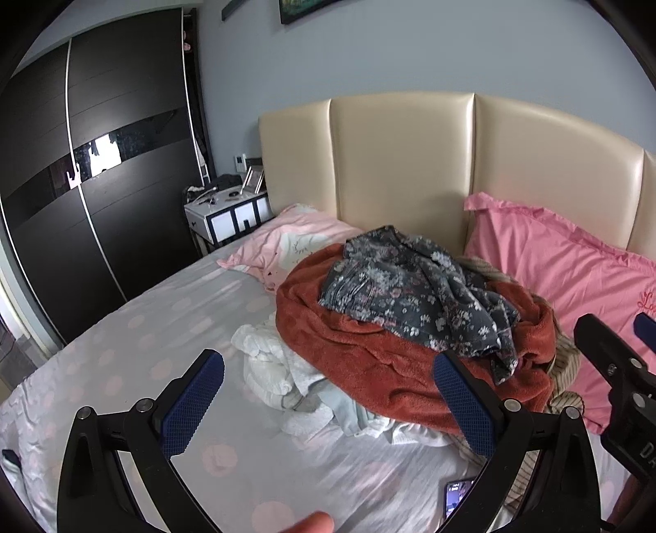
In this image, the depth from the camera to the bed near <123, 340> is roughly 59.9 centimeters.
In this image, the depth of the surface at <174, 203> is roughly 148.6 centimeters.
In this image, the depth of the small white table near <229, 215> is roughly 113.3 centimeters.
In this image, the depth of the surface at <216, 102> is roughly 126.8 centimeters.
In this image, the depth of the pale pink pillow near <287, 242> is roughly 82.5 centimeters.
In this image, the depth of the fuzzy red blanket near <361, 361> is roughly 36.9 centimeters.
